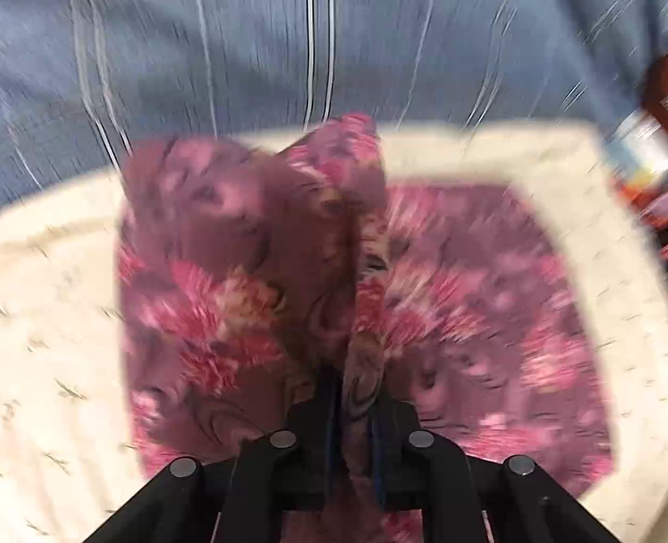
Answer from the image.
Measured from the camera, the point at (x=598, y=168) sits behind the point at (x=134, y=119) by 13 cm.
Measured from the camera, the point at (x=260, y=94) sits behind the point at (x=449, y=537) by 17 cm.
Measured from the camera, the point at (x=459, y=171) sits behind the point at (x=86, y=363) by 13 cm.
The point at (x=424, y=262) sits 20 cm from the camera.
